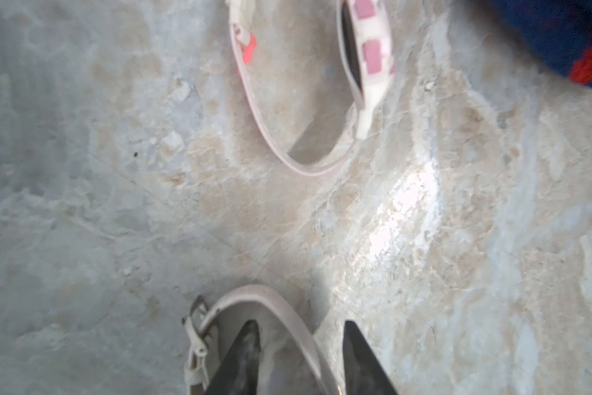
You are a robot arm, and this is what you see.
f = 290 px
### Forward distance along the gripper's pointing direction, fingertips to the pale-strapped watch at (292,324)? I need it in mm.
5 millimetres.

